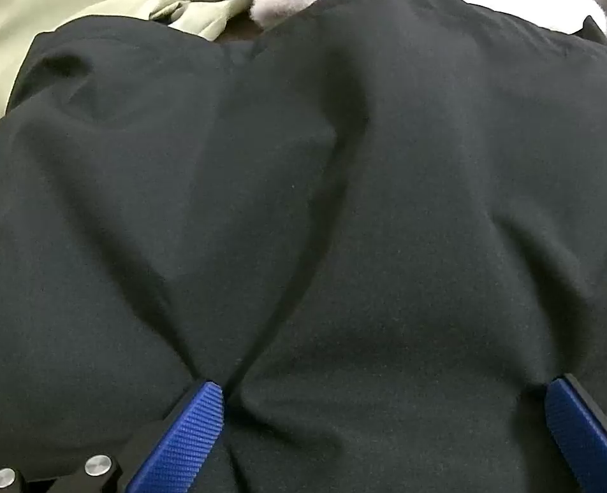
Estimate depth: the point at (344,320). -> Maybe 3.9in.
Estimate depth: the point at (430,163). -> Maybe 4.3in.
Estimate depth: the point at (157,490). -> Maybe 2.8in.
Estimate depth: the point at (216,161). -> Maybe 5.4in.
Estimate depth: the point at (102,368). -> Maybe 4.1in.
Estimate depth: the point at (554,272). -> Maybe 3.8in.
What's the z-distance of the point at (440,462) from the camera? -> Roughly 3.3in from the viewpoint.
